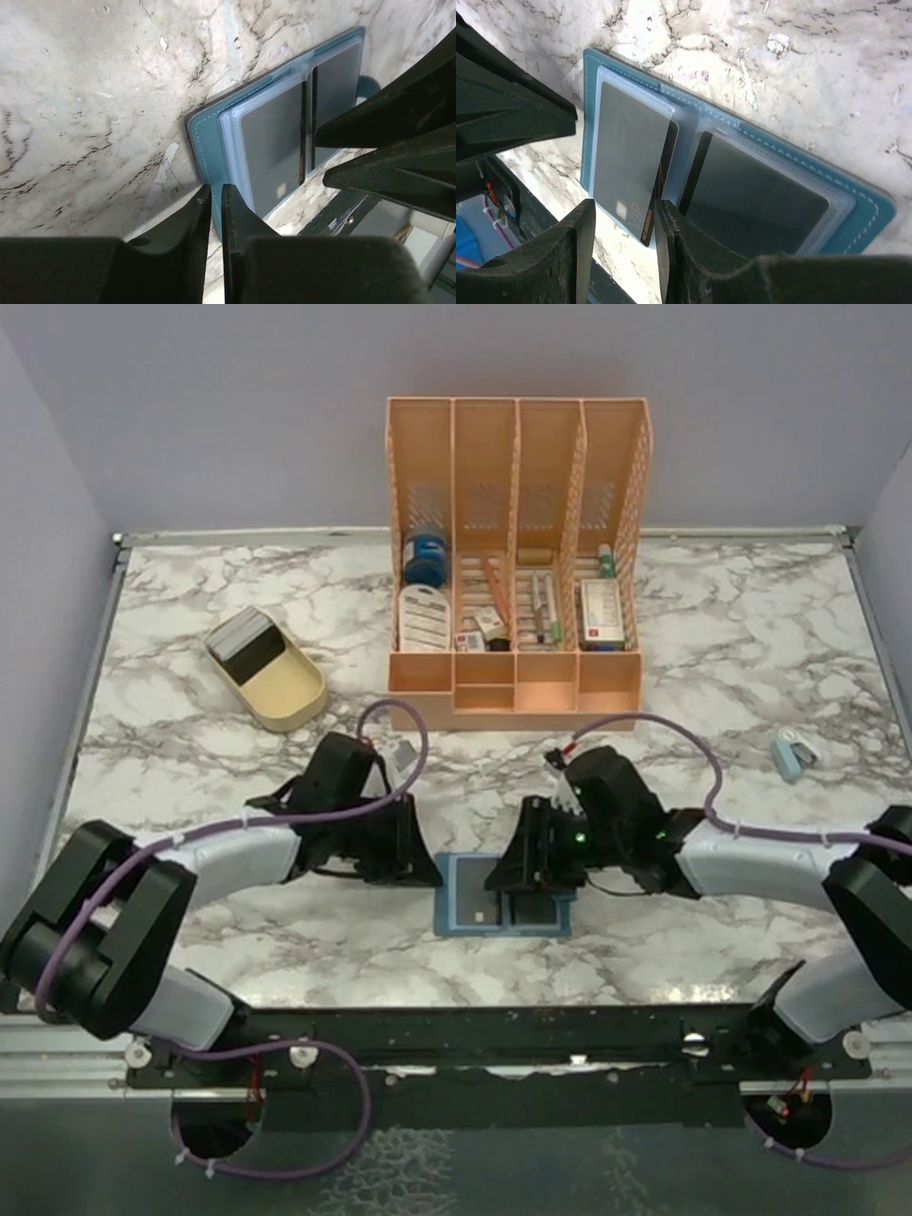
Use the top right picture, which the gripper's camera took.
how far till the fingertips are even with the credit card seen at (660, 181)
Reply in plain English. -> The forward offset of the credit card seen at (660, 181) from the gripper's fingertips along the approach axis is 10mm.
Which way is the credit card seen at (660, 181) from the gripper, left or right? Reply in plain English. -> Horizontally, the credit card seen at (660, 181) is offset from the gripper to the right.
